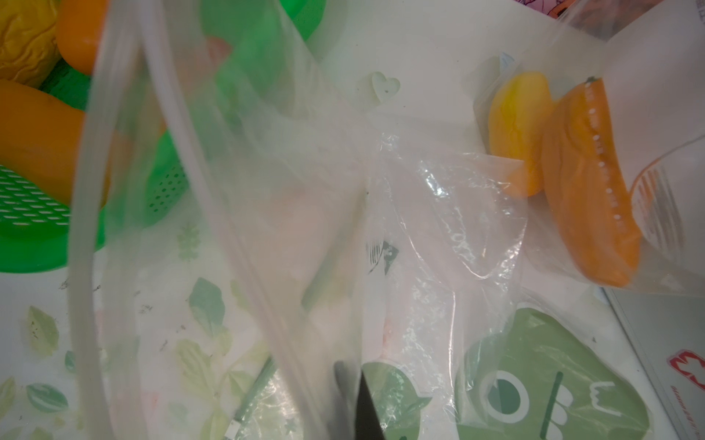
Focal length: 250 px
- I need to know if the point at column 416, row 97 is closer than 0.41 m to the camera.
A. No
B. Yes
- B
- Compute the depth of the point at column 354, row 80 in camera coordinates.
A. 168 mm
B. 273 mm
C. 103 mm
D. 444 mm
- B
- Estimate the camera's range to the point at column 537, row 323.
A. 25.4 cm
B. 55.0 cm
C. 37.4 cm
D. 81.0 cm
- A
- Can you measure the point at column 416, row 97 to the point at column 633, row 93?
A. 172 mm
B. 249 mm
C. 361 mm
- A
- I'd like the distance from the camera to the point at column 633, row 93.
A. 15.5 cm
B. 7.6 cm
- A
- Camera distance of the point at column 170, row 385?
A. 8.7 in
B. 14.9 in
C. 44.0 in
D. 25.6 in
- A
